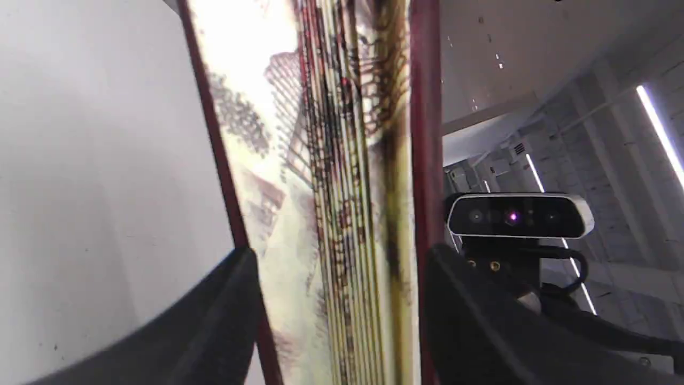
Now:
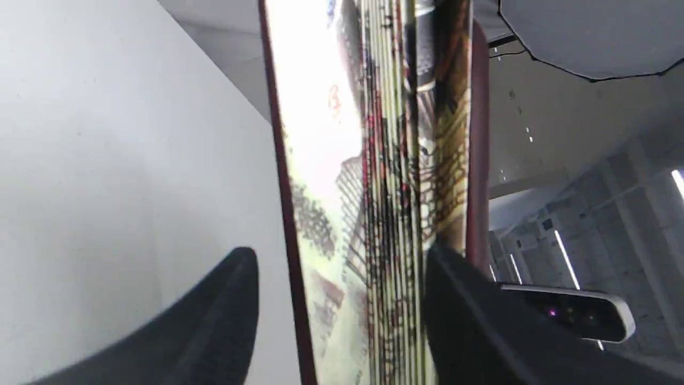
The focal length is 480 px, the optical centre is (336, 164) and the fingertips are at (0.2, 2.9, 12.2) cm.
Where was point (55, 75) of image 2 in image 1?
out of view
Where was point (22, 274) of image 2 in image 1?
out of view
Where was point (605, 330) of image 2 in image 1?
[565, 227]
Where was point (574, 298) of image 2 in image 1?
[537, 200]
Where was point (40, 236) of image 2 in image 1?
out of view
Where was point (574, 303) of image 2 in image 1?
[536, 205]
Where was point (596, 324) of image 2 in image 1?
[556, 222]
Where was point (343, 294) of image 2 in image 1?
[283, 195]
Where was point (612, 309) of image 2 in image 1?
[571, 207]
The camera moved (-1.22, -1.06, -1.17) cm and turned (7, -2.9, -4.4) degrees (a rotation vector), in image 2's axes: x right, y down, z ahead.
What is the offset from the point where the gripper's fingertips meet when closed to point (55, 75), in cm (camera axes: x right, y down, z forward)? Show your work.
Match in image 1: out of view, so can't triangulate
Estimated depth ≈ 24.7 cm
Right of the camera ≈ -14.3 cm
Down from the camera ≈ -4.5 cm
Offset = (right, down, depth) − fingertips = (-14.3, -4.5, 24.7) − (0.2, 2.9, 12.2) = (-14.5, -7.4, 12.5) cm
Is that point where the fingertips would close? no
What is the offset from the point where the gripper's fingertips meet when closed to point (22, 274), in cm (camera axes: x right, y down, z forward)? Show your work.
Match in image 1: out of view, so can't triangulate
Estimated depth ≈ 19.0 cm
Right of the camera = (x − centre x) × depth / focal length = (22 − 336) × 19.0 / 480 = -12.4 cm
Down from the camera = (y − centre y) × depth / focal length = (274 − 164) × 19.0 / 480 = 4.4 cm
Offset = (right, down, depth) − fingertips = (-12.4, 4.4, 19.0) − (0.2, 2.9, 12.2) = (-12.6, 1.5, 6.8) cm
Is that point where the fingertips would close? no
